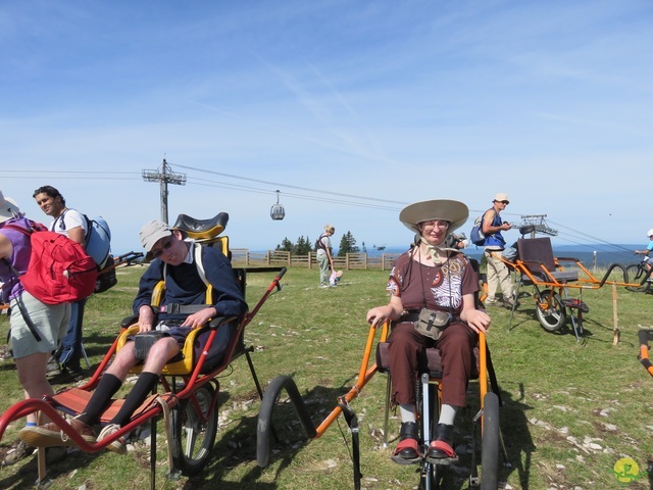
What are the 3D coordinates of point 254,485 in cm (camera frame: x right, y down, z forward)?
(-55, 184, 374)

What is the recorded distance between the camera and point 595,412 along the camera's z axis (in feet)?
16.1

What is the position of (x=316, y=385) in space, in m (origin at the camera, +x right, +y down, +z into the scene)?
(-0.11, 1.65, 5.77)

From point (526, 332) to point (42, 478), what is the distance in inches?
294

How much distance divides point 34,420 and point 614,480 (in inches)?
179

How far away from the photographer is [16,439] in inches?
180

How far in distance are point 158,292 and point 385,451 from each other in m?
2.38

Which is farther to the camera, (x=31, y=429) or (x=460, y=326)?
(x=460, y=326)

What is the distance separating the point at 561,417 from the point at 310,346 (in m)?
3.93

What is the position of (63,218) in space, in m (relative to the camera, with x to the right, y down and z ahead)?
(-2.65, -0.26, 4.94)

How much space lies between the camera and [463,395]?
317 cm

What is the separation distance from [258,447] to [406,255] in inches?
81.1

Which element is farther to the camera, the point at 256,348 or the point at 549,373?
the point at 256,348

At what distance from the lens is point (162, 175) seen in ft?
180

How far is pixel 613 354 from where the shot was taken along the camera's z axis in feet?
23.1

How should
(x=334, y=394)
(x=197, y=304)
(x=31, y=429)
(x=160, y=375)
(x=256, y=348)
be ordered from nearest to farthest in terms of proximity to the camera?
1. (x=31, y=429)
2. (x=160, y=375)
3. (x=197, y=304)
4. (x=334, y=394)
5. (x=256, y=348)

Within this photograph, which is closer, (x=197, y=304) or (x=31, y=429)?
(x=31, y=429)

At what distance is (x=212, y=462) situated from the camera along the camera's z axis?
13.7 ft

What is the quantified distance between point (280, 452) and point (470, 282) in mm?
2194

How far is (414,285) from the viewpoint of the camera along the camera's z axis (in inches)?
156

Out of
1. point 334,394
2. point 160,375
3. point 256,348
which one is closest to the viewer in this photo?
point 160,375

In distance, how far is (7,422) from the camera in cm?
207

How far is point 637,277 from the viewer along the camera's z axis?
1638 centimetres
